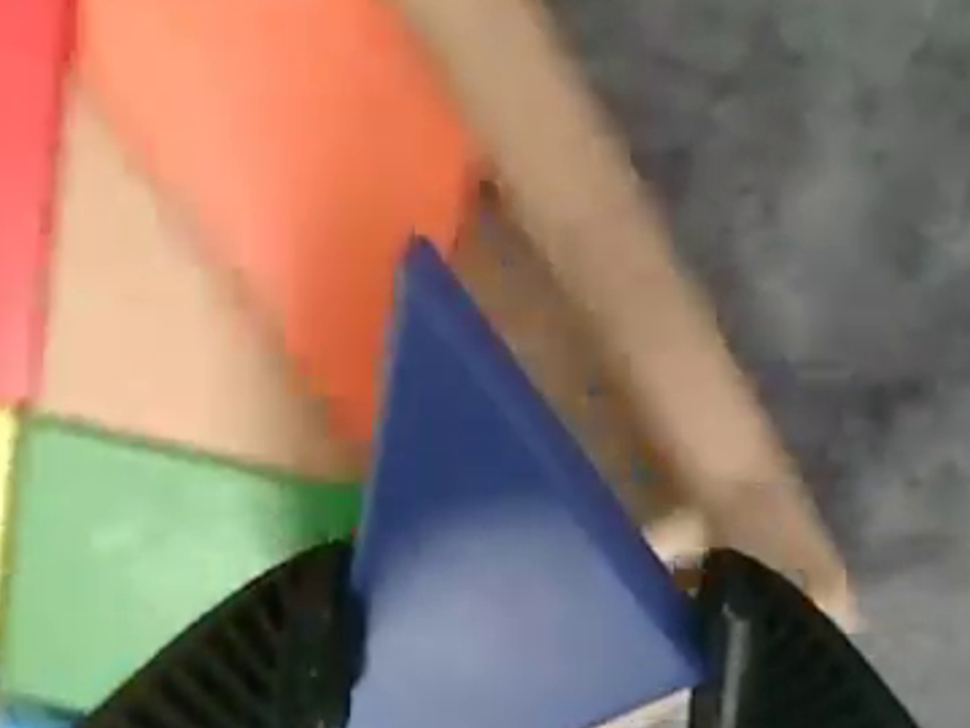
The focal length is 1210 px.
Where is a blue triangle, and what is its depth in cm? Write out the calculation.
Position in the image: (529, 618)
Edges: (356, 541), (678, 590)
Apparent size = √((678 − 356)² + (590 − 541)²) = 326 px
Physical size ≈ 3.0 cm
Depth = focal length × physical size ÷ apparent size = 1210 × 3.0 ÷ 326 = 11.1 cm
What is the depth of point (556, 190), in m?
0.111
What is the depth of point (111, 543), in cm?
12.7
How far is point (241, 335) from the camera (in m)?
0.119
